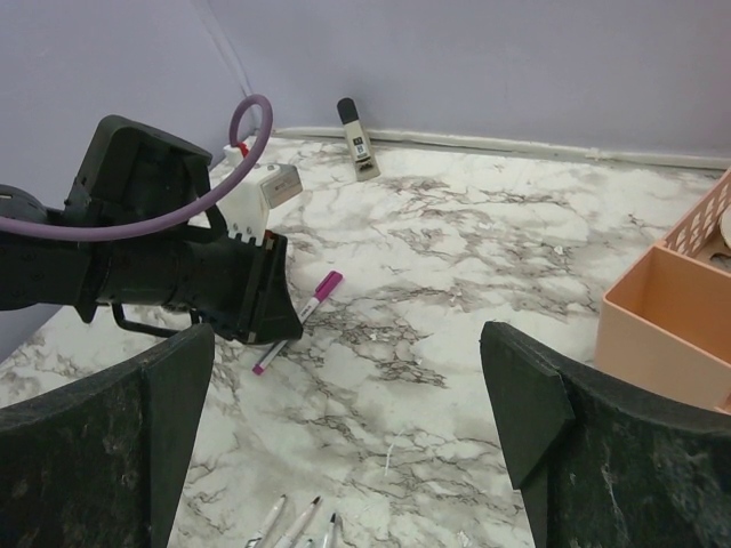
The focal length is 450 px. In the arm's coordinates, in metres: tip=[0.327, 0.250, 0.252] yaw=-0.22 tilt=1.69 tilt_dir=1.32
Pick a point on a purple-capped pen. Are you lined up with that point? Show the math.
Purple-capped pen: at (334, 279)
Where the gripper would land if it went straight down: (450, 541)
Gap right in the image ≈ -0.088 m
Gap up in the image ≈ 0.263 m
Image right, in the arm's axes = (cos(yaw), sin(yaw)) = (cos(-0.22), sin(-0.22)) = (0.976, -0.218)
Image up, in the arm's axes = (-sin(yaw), cos(yaw)) = (0.218, 0.976)
Move = gap right × image right + gap up × image up = -0.088 × (0.976, -0.218) + 0.263 × (0.218, 0.976) = (-0.029, 0.276) m
New position = tip + move = (0.327, 0.250) + (-0.029, 0.276) = (0.298, 0.526) m
Length of the move = √((-0.029)² + 0.276²) = 0.278 m
Lined up (within 0.02 m)? 0.278 ≥ 0.02, so no
